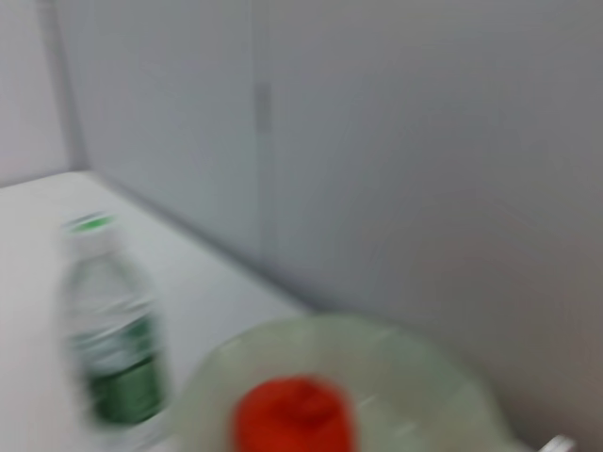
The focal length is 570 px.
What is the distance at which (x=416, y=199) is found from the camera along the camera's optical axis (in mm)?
441

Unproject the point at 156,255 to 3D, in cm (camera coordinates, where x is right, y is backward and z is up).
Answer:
(-17.1, -64.9, -3.2)

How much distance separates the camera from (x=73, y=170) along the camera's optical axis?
85.6cm

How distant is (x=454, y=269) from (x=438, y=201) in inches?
2.22

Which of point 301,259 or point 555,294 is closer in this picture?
point 555,294

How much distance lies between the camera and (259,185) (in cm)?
57.9

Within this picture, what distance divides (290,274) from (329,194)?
12.6 cm

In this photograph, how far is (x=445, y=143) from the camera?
0.404 m

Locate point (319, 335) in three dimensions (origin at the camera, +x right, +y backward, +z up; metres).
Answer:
(0.010, -0.462, -0.088)

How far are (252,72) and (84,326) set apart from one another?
275 millimetres

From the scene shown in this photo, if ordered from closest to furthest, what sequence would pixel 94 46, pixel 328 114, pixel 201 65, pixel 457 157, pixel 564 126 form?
1. pixel 564 126
2. pixel 457 157
3. pixel 328 114
4. pixel 201 65
5. pixel 94 46

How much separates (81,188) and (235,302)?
0.350m

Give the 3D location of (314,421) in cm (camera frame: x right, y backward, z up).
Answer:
(0.4, -37.0, -12.6)

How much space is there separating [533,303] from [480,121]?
13.4 cm

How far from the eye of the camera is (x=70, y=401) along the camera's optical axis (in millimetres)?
453

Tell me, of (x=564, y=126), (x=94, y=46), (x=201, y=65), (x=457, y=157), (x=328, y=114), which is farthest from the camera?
(x=94, y=46)

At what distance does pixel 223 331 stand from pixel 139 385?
15.8 centimetres

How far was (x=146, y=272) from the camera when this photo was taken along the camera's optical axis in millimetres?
619

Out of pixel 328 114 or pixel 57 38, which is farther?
pixel 57 38

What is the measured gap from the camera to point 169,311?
1.838ft

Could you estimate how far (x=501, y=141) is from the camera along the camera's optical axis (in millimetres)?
373

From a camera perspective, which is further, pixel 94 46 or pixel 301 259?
pixel 94 46

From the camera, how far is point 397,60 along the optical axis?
1.331 feet
